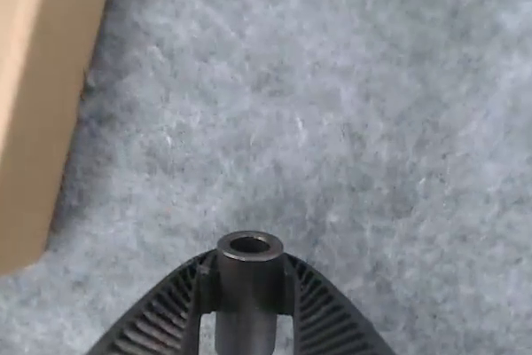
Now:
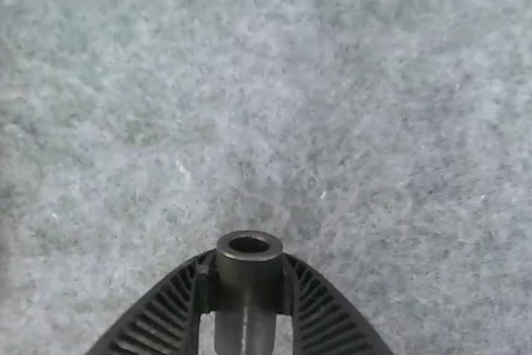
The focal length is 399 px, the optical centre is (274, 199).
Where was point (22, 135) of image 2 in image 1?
[158, 58]
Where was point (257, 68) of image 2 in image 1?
[388, 54]
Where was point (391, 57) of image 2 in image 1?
[506, 76]
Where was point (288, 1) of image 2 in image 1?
[428, 4]
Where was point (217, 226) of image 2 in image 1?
[318, 187]
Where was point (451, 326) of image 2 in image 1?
[509, 329]
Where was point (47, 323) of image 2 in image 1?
[136, 238]
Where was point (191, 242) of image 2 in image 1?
[291, 196]
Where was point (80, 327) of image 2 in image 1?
[167, 249]
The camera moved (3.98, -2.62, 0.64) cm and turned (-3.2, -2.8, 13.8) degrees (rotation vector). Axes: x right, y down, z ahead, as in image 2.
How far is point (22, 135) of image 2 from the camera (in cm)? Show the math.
Same point in image 1: (158, 58)
Lens distortion: small
With the camera's turn undone = (158, 58) rotated by (3.2, 2.8, -13.8) degrees = (144, 65)
Disparity in x = 144 - 22 = 122 px
Pixels from centre = 144 - 274 = -130 px
Depth = (focal length * move right - pixels from centre * move ahead) / disparity = (399 * 3.98 - (-130) * 0.64) / 122 = (1588.02 - (-83.2)) / 122 = 1671.22 / 122 = 13.7 cm
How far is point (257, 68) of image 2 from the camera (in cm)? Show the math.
Same point in image 1: (388, 54)
Lens distortion: small
With the camera's turn undone = (388, 54) rotated by (3.2, 2.8, -13.8) degrees = (370, 0)
Disparity in x = 370 - 257 = 113 px
Pixels from centre = 370 - 274 = 96 px
Depth = (focal length * move right - pixels from centre * move ahead) / disparity = (399 * 3.98 - 96 * 0.64) / 113 = (1588.02 - 61.44) / 113 = 1526.58 / 113 = 13.5 cm
